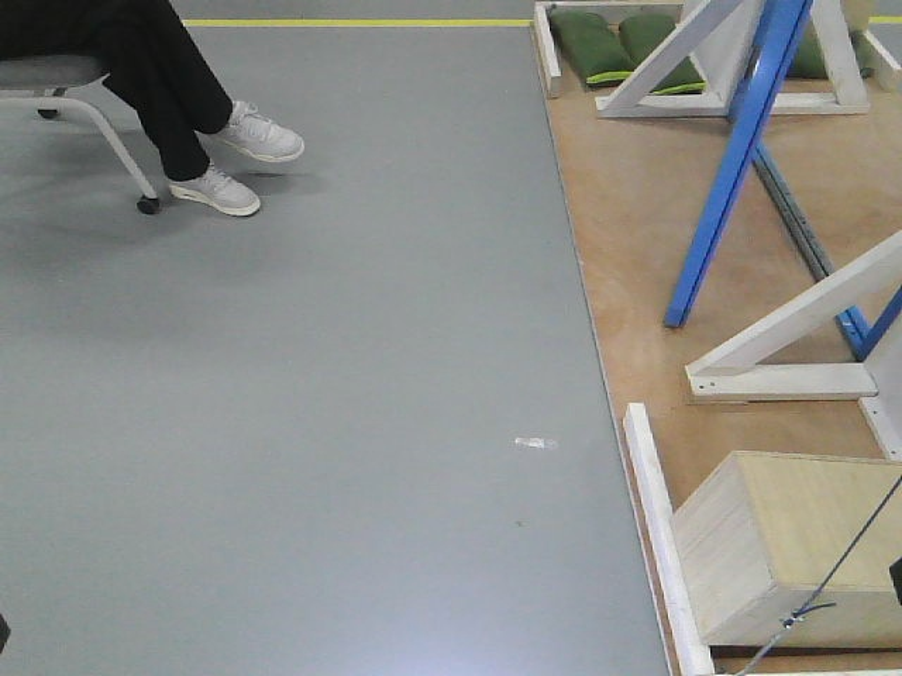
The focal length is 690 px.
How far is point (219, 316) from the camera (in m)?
1.728
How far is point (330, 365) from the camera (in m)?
1.634
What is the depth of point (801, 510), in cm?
102.5
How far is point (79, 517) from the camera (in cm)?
136.4
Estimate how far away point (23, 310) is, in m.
1.741
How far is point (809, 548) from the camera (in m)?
0.988
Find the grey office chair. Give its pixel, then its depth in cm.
(59, 73), 168.2 cm
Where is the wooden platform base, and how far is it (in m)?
(842, 173), 2.052 m
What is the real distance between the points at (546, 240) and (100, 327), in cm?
117.5
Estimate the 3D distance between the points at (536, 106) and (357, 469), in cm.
145.9
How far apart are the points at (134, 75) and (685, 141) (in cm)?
159.6
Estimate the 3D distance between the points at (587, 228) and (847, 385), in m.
0.749
